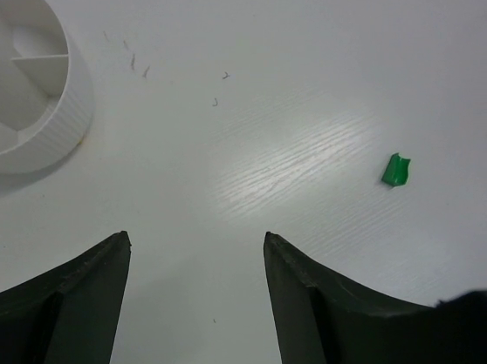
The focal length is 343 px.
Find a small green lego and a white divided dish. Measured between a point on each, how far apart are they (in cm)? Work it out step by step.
Small green lego: at (397, 169), depth: about 34.8 cm
White divided dish: at (33, 86), depth: about 28.4 cm
Offset across the image: about 34.6 cm
Depth offset = 34.8 - 28.4 = 6.4 cm
Distance = sqrt(offset across the image^2 + depth offset^2) = sqrt(34.6^2 + 6.4^2) = 35.2 cm
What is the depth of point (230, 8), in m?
0.364
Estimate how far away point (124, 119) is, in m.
0.346
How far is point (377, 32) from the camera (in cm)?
37.2
